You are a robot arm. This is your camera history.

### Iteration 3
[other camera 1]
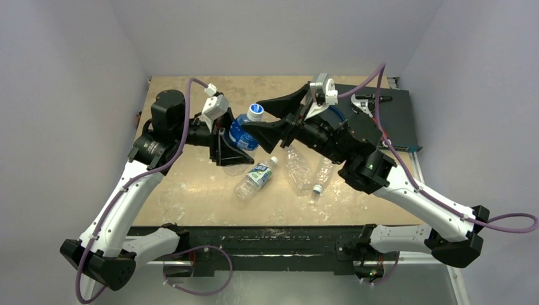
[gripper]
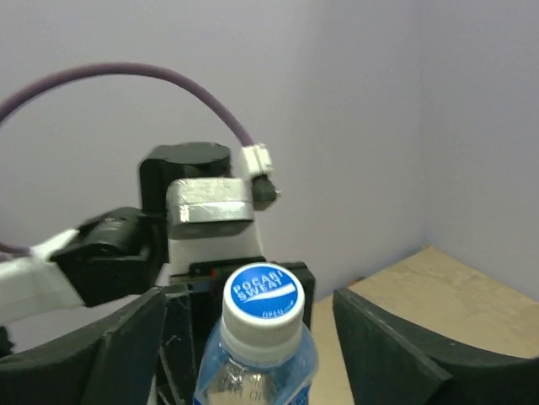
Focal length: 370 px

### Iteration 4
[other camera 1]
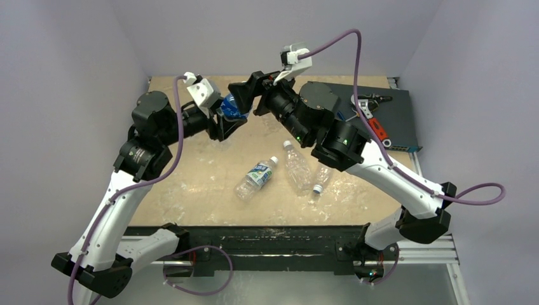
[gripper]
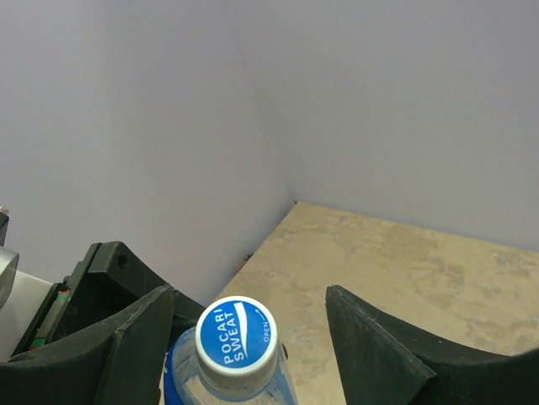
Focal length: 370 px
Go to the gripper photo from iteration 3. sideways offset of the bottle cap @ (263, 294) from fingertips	Right 5 mm.
